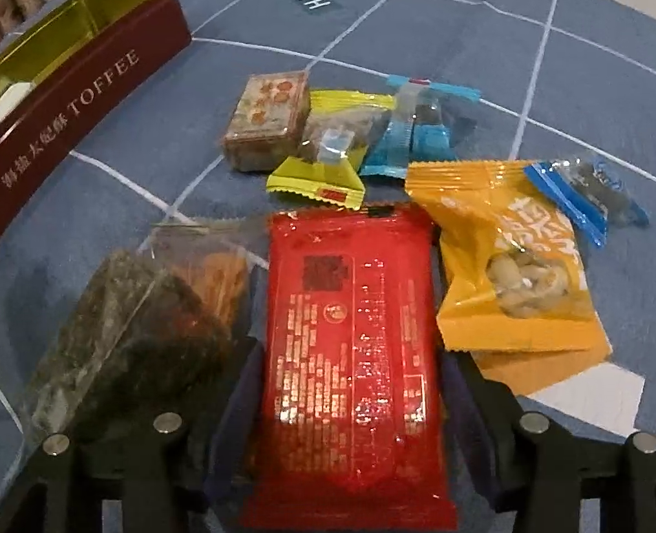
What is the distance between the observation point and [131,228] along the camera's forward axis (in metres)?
0.169

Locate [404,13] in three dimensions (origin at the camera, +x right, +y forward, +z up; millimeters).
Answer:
(52, 236, 178)

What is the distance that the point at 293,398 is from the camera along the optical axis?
0.112 m

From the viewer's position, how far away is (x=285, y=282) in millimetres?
133

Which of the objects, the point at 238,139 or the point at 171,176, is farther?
the point at 171,176

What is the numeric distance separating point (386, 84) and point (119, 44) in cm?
17.4

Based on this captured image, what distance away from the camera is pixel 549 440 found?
0.219 ft

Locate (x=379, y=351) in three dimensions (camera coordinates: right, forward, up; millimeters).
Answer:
(15, 117, -25)

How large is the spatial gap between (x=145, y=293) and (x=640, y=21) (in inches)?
16.38

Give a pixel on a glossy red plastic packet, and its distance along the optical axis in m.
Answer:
(354,356), 0.117 m

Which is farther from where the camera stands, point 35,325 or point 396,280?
point 35,325

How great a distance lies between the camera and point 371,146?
15.4 cm

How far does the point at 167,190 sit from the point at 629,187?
223 millimetres

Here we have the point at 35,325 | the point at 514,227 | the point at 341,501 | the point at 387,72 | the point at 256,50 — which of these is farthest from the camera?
the point at 256,50

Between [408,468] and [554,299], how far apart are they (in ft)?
0.220

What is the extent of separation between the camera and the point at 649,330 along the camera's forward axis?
0.381 feet

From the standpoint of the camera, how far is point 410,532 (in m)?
0.101

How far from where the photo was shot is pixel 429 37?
0.711 feet
